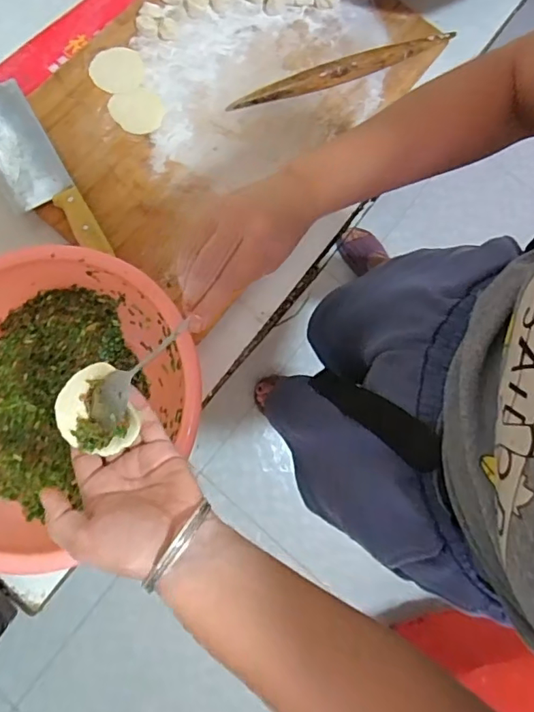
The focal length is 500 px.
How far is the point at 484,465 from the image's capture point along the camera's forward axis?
34.9 cm

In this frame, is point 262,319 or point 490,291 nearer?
point 490,291

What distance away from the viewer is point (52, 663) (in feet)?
4.138

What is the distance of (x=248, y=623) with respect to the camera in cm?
33.4

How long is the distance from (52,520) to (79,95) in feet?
1.650

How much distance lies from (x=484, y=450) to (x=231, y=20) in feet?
1.994

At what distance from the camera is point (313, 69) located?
60.3 centimetres

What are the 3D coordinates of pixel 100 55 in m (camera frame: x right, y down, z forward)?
(-0.220, -0.396, 0.576)

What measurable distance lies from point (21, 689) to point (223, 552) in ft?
3.869

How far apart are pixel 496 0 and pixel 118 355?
0.750 m

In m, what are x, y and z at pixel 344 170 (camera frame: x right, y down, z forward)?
(0.058, -0.141, 0.360)

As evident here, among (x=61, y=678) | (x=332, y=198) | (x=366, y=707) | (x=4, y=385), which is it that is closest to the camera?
(x=366, y=707)

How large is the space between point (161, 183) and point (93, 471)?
1.169ft

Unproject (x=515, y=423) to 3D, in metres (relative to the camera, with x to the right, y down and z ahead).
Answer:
(0.130, 0.029, 0.295)

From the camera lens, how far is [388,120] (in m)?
0.363

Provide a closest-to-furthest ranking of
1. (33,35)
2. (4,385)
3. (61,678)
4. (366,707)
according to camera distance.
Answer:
(366,707) → (4,385) → (33,35) → (61,678)

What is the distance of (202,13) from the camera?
1.966 ft

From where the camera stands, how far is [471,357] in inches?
14.71

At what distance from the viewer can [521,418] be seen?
11.50 inches

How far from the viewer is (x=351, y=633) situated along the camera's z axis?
353 mm

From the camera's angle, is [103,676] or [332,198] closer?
[332,198]

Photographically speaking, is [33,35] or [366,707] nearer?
[366,707]

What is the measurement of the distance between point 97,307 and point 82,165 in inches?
7.09
